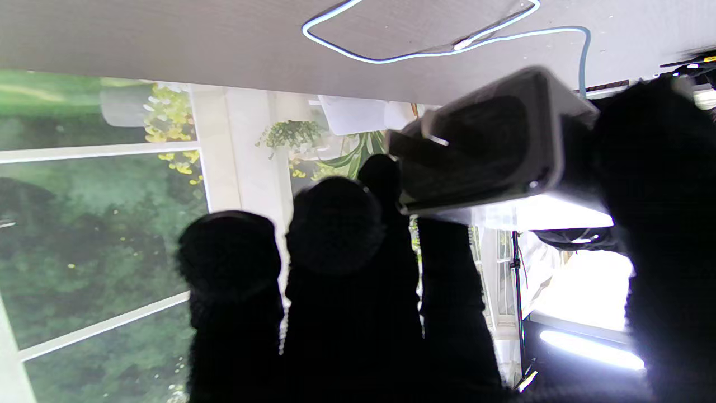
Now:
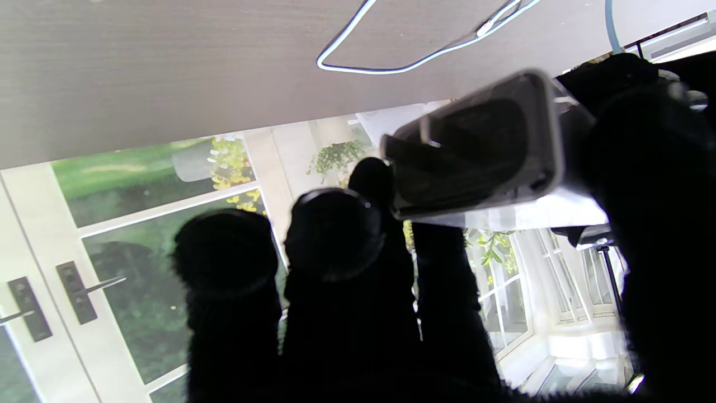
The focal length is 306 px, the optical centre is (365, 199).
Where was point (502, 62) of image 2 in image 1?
[465, 80]
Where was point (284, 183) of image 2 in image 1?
[229, 151]
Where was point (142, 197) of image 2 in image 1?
[54, 132]
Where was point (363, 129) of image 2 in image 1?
[323, 112]
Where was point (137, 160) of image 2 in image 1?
[55, 89]
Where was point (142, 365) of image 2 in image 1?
[19, 327]
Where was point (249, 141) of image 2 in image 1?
[197, 97]
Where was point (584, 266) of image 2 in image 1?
[498, 279]
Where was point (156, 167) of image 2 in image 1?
[77, 101]
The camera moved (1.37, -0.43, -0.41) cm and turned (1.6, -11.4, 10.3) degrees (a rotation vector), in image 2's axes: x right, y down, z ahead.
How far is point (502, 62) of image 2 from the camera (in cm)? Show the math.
Match in image 1: (465, 80)
Lens distortion: small
Corrected for the turn = (465, 80) rotated by (-1.6, 11.4, -10.3) degrees = (511, 58)
Disparity in x = 511 − 502 = 9 px, too small to triangulate
Estimated depth ≈ 49.8 cm
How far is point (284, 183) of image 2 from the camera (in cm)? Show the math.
Match in image 1: (229, 151)
Lens distortion: small
Corrected for the turn = (229, 151) rotated by (-1.6, 11.4, -10.3) degrees = (292, 181)
Disparity in x = 292 − 284 = 8 px, too small to triangulate
Estimated depth ≈ 48.9 cm
